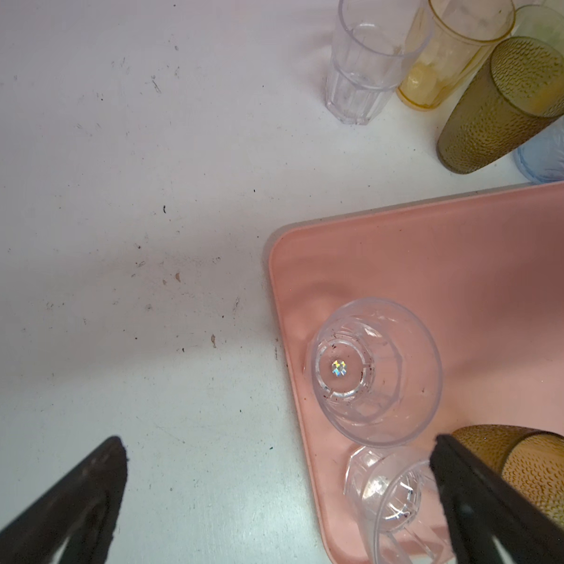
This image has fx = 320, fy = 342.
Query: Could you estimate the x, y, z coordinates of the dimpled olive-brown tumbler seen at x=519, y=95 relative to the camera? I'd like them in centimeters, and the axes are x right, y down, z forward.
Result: 21.1, -14.9, 27.6
